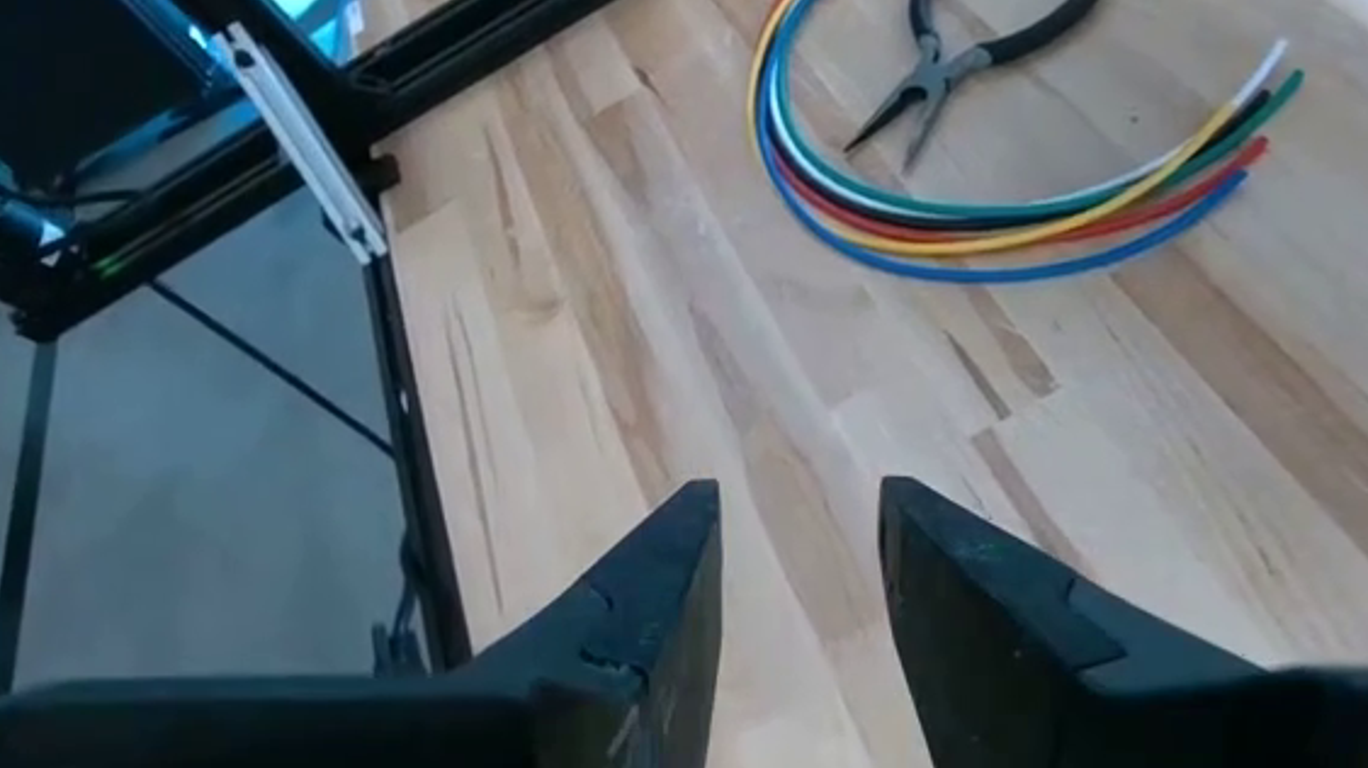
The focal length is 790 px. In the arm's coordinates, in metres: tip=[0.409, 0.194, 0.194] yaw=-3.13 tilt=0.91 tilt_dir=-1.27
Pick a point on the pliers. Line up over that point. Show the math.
Pliers: at (936, 74)
Where the gripper would land: (958, 688)
Offset right in the picture ≈ 0.030 m (as if seen from straight overhead; perspective puts the point's pixel left of the landing spot)
Offset up in the picture ≈ 0.292 m
Picture right, in the arm's axes = (cos(yaw), sin(yaw)) = (cos(-3.13), sin(-3.13)) = (-1.000, -0.012)
Picture up, in the arm's axes = (-sin(yaw), cos(yaw)) = (0.012, -1.000)
Move = offset right × picture right + offset up × picture up = 0.030 × (-1.000, -0.012) + 0.292 × (0.012, -1.000) = (-0.026, -0.292) m
Goal = tip + move = (0.409, 0.194) + (-0.026, -0.292) = (0.383, -0.098) m
Distance to move = √((-0.026)² + (-0.292)²) = 0.293 m
Lined up before moving (within 0.02 m)? 0.293 ≥ 0.02, so no
